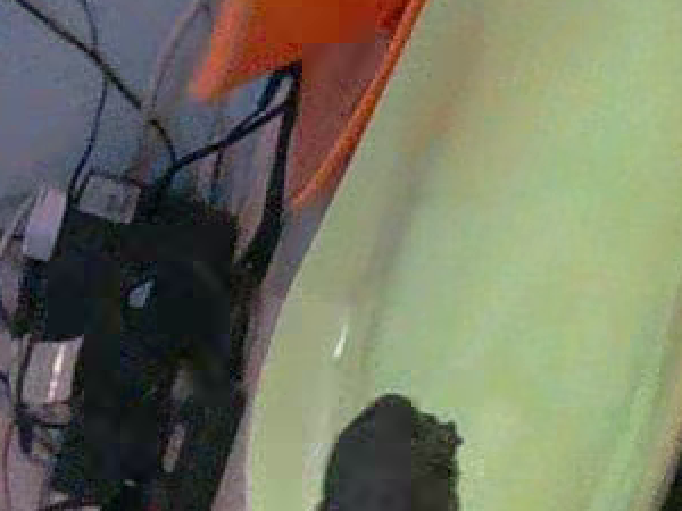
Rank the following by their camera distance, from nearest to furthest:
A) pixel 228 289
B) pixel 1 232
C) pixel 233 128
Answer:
pixel 228 289, pixel 233 128, pixel 1 232

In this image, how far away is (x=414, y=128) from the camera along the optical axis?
0.881ft

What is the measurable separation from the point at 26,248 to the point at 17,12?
0.474ft

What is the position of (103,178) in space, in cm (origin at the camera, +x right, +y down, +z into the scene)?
(-15.4, -4.8, 64.7)

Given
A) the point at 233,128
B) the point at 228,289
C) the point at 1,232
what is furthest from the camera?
the point at 1,232

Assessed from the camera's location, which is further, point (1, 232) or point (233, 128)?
point (1, 232)

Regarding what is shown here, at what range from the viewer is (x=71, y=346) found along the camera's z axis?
0.625 meters

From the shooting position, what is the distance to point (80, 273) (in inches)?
24.43

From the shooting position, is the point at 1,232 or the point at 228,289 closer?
the point at 228,289

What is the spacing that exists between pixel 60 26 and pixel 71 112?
0.062m

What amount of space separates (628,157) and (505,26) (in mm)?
88

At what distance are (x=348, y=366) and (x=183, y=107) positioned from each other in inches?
15.55

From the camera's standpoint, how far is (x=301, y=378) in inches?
11.48

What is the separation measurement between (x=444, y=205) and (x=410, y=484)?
165 millimetres

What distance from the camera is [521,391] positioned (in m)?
0.160

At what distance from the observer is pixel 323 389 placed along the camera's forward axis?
0.285m

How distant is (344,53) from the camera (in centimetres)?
35.9

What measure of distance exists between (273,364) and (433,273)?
0.082m

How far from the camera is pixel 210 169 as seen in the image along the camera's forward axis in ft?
2.152

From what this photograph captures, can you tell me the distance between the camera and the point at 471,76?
0.243 metres

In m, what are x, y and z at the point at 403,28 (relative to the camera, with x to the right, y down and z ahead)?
(0.020, -0.070, 0.299)

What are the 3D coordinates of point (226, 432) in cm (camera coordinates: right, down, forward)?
(-5.7, 8.9, 46.5)
